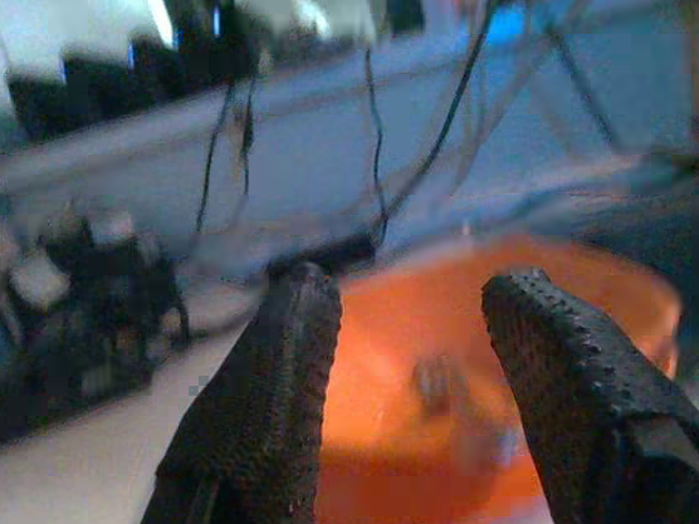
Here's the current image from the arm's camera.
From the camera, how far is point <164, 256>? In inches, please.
25.7 inches, roughly.
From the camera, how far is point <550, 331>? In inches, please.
2.8 inches, roughly.
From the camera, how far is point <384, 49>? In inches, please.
22.2 inches, roughly.
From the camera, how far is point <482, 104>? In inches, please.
22.7 inches, roughly.
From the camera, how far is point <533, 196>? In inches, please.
23.7 inches, roughly.
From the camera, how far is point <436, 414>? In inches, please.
10.7 inches, roughly.
